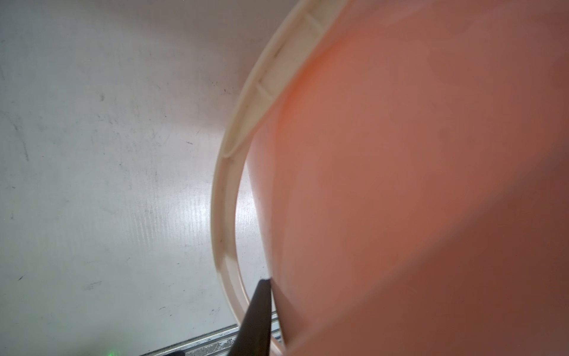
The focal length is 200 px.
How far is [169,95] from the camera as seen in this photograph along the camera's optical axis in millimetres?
201

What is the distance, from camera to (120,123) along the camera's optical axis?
0.629 feet

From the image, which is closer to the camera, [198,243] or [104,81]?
[104,81]

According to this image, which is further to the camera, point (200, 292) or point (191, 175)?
point (200, 292)

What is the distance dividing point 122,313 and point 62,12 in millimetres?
300

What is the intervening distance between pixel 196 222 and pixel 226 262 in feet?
0.49

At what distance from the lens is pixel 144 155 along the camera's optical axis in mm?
208

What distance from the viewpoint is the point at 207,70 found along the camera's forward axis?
20.7 cm

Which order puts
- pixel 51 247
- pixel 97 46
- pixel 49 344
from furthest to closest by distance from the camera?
1. pixel 49 344
2. pixel 51 247
3. pixel 97 46

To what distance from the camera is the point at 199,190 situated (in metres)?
0.24

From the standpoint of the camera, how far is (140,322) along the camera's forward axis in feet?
0.86

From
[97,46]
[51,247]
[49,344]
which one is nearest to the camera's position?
[97,46]

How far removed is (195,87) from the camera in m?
0.21

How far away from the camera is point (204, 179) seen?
240 mm

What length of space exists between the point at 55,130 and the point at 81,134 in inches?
0.68

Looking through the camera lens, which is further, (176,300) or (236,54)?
(176,300)

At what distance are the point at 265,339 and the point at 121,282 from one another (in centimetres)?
26.7

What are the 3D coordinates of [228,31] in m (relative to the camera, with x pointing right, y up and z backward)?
(-0.056, 0.140, -0.204)

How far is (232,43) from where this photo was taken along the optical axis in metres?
0.21

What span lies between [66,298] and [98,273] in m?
0.04

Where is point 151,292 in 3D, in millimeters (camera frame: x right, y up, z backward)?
(-171, -140, -257)

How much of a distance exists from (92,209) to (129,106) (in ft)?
0.35

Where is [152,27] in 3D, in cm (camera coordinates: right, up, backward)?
(-11.9, 12.7, -18.0)
